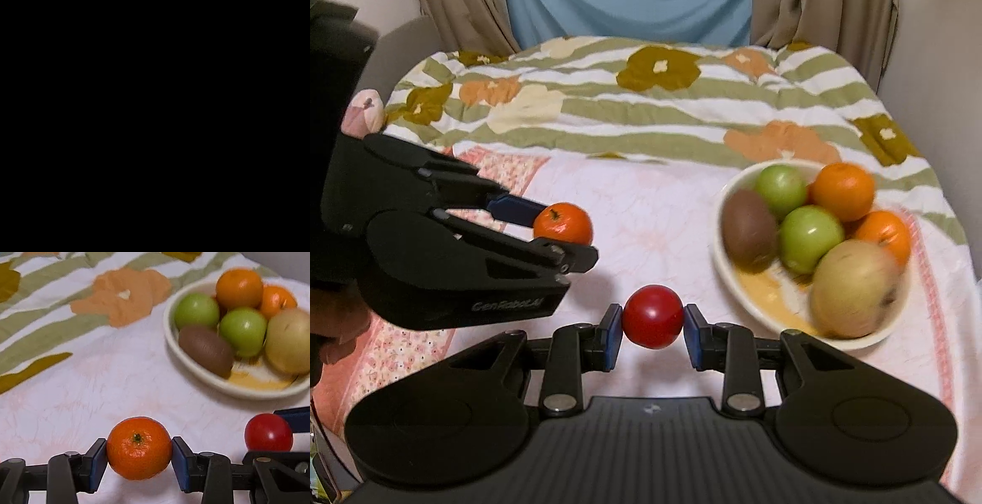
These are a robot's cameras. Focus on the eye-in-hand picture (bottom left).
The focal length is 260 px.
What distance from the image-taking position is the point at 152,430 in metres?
0.144

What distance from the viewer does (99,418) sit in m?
0.246

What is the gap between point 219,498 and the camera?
0.073 m

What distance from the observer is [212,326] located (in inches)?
11.09

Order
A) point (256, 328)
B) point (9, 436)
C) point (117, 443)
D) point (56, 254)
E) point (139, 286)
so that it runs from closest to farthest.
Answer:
1. point (117, 443)
2. point (9, 436)
3. point (256, 328)
4. point (139, 286)
5. point (56, 254)

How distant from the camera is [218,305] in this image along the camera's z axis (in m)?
0.292

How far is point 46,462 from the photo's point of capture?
0.707ft

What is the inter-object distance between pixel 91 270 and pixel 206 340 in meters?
0.592

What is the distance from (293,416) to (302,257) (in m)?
0.915

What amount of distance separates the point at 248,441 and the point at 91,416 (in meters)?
0.154

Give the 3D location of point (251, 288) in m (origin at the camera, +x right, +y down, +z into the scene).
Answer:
(0.111, -0.101, 0.268)

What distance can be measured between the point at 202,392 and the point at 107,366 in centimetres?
10.7

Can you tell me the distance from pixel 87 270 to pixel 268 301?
1.929ft

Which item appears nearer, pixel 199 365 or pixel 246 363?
pixel 199 365

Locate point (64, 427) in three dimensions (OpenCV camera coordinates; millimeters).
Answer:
(-88, 48, 238)

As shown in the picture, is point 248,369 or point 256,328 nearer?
point 256,328

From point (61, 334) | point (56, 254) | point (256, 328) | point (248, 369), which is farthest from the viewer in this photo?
point (56, 254)

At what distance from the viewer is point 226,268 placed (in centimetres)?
69.1

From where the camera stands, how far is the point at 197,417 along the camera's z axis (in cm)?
24.6

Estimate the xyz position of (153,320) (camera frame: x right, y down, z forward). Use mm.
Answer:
(-1, -77, 342)

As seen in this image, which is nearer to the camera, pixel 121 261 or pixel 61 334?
pixel 61 334

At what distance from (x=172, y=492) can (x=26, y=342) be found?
0.508 m

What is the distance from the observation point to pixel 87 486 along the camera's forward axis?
10.3 centimetres
